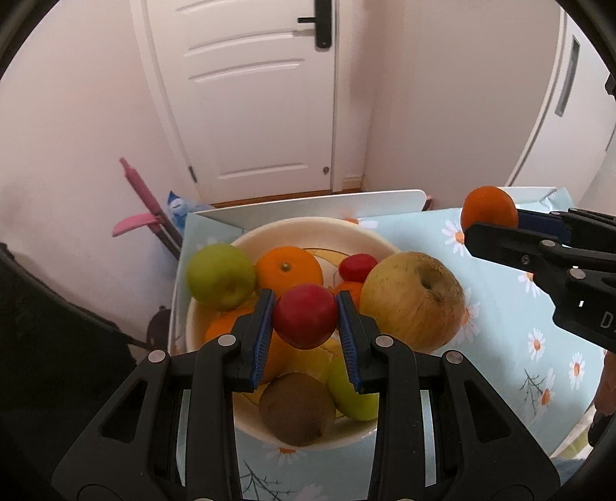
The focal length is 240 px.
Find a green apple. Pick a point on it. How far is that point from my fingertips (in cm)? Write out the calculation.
Where the fingertips would meet: pixel (305, 297), depth ≈ 13.1 cm
Green apple: pixel (220, 277), depth ≈ 15.0 cm
Ahead = object depth - fingertip depth = 15.0 - 13.1 = 1.9 cm
Right of the fingertips ≈ -5.7 cm
Down from the fingertips ≈ -0.7 cm
Straight-line distance = sqrt(ahead^2 + right^2 + down^2) = sqrt(1.9^2 + (-5.7)^2 + (-0.7)^2) = 6.0 cm
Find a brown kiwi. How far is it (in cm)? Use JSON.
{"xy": [297, 409], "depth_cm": 11.0}
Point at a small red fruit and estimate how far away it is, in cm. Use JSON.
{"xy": [305, 320], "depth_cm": 9.4}
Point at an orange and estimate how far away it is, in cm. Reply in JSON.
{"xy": [289, 270], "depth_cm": 17.7}
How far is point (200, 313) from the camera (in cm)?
17.3
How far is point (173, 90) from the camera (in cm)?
77.1
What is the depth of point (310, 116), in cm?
100.8
